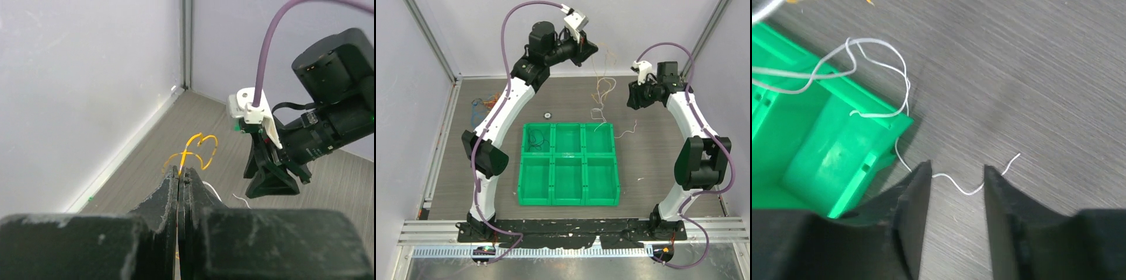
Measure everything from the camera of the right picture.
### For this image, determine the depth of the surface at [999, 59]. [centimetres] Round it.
Around 29 cm.

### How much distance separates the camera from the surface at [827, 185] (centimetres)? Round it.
Roughly 33 cm.

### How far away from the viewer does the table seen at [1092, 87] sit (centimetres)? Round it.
Somewhere near 28 cm.

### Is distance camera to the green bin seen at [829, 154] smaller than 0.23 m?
No.

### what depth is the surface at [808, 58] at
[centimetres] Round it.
Its depth is about 29 cm.

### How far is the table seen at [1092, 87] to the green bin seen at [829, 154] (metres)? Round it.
Approximately 0.33 m.

